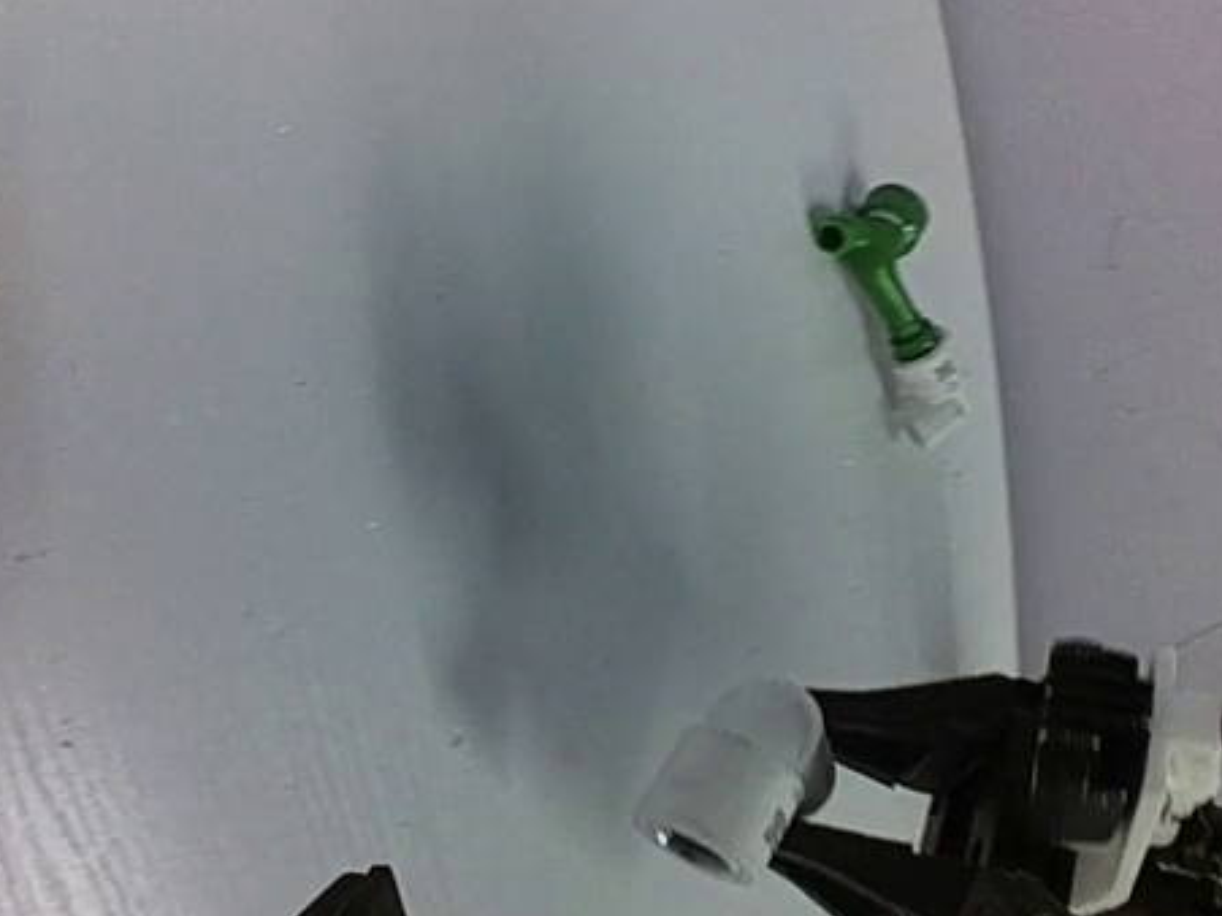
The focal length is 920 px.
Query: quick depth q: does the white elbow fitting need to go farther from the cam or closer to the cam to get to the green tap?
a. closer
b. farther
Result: b.
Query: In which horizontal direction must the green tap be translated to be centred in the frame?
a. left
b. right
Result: a.
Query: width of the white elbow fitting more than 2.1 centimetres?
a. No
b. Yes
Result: b.
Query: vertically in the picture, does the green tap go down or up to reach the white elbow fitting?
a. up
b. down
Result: b.
